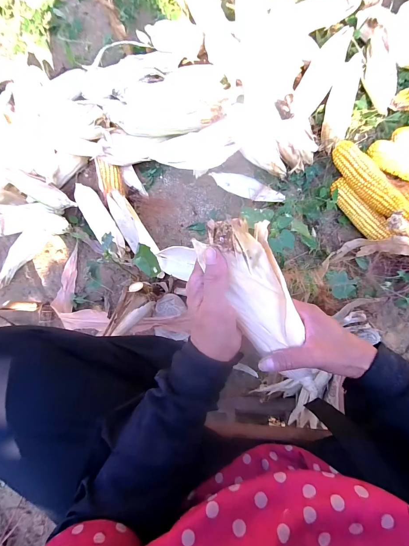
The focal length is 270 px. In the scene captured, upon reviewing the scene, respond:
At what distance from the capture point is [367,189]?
55.8cm

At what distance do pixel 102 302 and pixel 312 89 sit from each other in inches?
28.25

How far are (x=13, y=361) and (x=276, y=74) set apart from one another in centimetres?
77.6

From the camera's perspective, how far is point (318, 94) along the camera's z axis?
2.140ft

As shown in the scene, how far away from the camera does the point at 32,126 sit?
0.640 m

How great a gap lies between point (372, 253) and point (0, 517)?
3.461 ft

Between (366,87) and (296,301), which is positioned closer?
(296,301)

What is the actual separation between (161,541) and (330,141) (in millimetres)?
745

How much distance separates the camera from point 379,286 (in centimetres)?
58.6

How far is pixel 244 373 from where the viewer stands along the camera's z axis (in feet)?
2.004

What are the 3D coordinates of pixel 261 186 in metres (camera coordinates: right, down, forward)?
(0.133, -0.198, 0.629)

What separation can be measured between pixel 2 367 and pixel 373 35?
0.949m

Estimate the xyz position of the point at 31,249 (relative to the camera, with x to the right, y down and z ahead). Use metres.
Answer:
(-0.445, -0.057, 0.696)

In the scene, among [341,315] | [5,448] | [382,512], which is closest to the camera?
[382,512]

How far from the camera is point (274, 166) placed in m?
0.637

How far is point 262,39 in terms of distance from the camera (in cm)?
68.0

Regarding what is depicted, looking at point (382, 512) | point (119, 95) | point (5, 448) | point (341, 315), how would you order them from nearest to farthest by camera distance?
1. point (382, 512)
2. point (5, 448)
3. point (341, 315)
4. point (119, 95)

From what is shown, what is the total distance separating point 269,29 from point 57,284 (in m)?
0.833

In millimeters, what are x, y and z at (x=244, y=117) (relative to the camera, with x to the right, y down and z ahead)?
(94, -355, 633)

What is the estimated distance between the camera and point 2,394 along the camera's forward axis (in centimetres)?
26.3

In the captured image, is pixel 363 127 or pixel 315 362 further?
pixel 363 127

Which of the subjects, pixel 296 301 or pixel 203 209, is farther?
pixel 203 209

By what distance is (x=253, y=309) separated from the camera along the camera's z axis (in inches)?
10.42
